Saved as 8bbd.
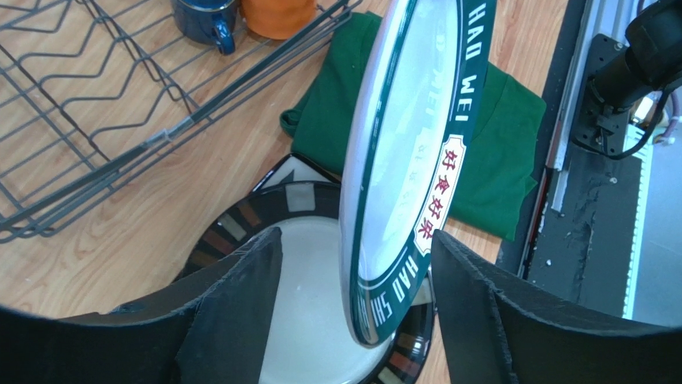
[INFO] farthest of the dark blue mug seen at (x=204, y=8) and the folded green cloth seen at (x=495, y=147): folded green cloth
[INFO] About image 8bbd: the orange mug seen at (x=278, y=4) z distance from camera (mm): 377
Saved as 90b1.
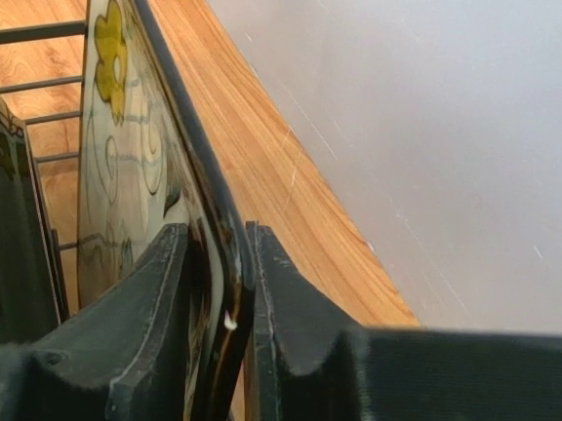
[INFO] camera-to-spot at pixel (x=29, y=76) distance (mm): 422
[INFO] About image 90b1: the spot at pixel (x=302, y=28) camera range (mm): 394
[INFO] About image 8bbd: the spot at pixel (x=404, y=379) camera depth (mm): 316
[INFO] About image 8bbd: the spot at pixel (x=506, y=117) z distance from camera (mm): 437
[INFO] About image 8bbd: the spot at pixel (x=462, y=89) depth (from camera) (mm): 215
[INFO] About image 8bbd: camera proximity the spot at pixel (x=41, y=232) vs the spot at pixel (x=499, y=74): spot at pixel (x=41, y=232)
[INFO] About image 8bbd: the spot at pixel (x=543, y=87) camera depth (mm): 496
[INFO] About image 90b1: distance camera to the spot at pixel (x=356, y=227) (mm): 436
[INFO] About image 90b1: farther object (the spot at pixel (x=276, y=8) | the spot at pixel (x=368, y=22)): spot at pixel (x=276, y=8)
